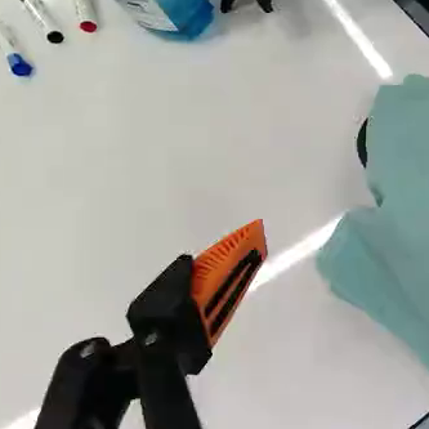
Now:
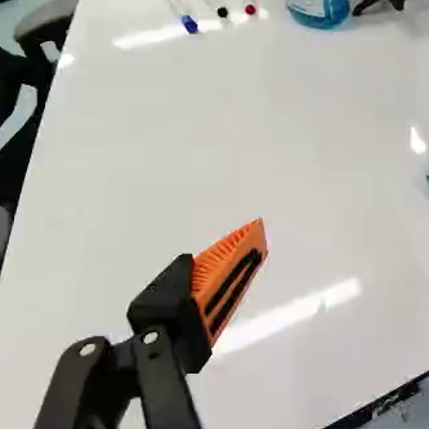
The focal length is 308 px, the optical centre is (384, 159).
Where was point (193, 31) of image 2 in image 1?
[24, 73]
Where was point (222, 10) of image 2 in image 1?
[54, 35]
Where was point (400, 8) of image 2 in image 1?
[265, 8]
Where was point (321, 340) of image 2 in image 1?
out of view
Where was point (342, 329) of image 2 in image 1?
out of view
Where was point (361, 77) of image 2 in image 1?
[238, 115]
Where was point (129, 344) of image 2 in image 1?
on the gripper
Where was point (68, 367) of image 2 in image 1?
on the gripper
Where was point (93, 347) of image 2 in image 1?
on the gripper
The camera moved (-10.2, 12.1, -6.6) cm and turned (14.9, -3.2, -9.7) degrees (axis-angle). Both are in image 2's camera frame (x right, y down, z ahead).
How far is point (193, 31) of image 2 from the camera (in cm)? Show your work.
Same point in image 1: (24, 73)
Lens distortion: too large to triangulate
Depth ≈ 46.2 cm
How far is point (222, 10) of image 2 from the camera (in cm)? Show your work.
Same point in image 1: (54, 35)
Lens distortion: too large to triangulate
Depth ≈ 47.9 cm
